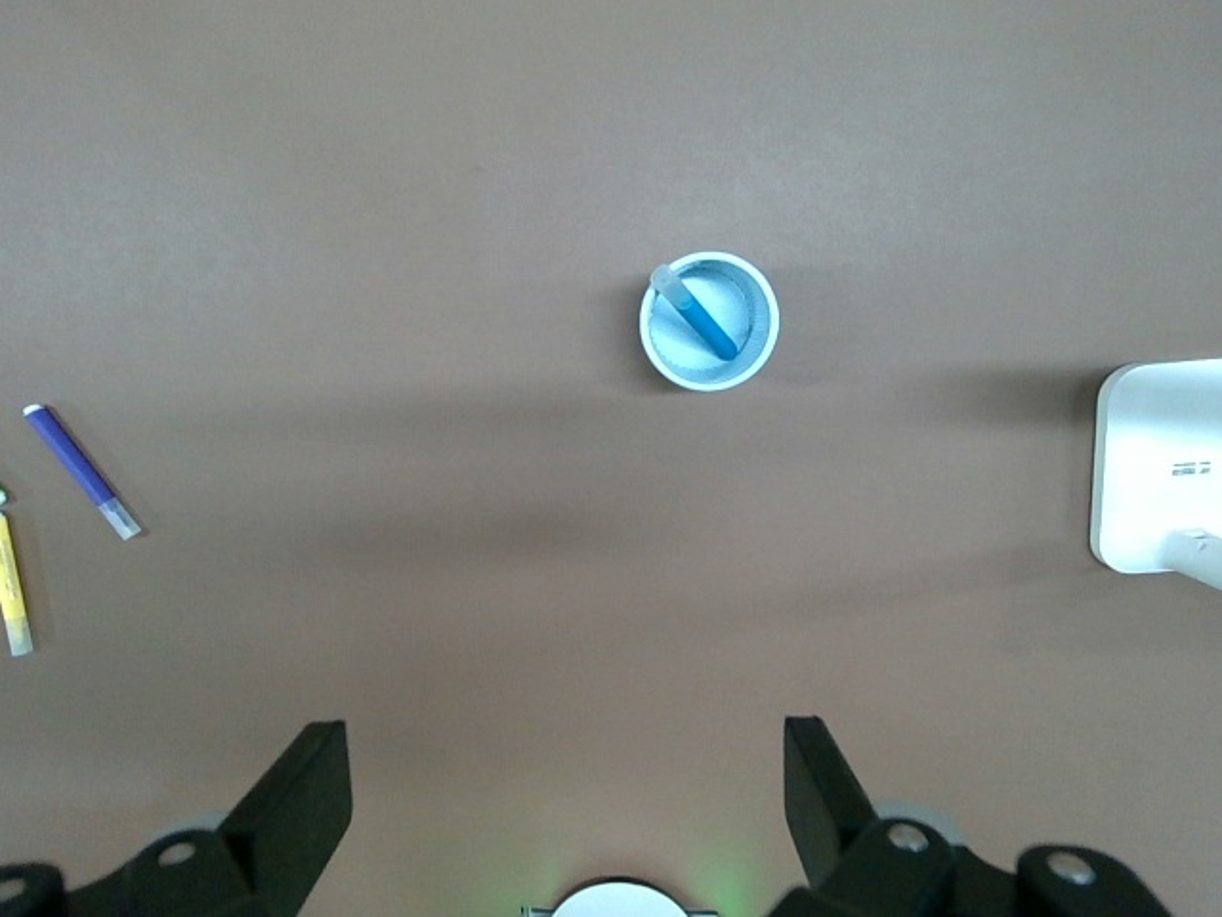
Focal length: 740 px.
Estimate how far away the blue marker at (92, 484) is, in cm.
58.8
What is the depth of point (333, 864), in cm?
70.0
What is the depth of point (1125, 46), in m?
0.515
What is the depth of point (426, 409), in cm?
59.7
